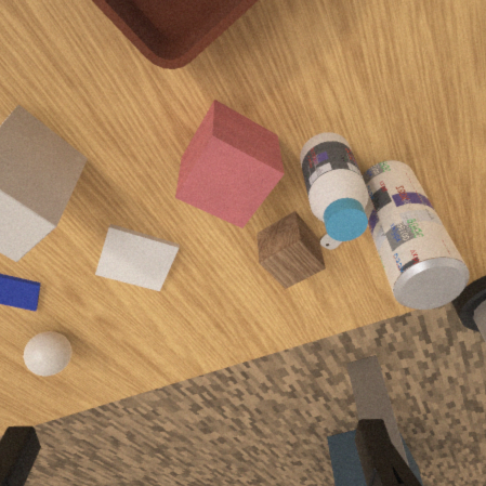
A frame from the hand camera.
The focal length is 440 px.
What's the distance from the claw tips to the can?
0.244 metres
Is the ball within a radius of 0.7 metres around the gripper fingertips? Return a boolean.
true
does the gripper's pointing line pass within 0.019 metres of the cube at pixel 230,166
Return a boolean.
true
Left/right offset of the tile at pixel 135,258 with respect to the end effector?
0.097 metres to the left
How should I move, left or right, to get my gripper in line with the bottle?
right
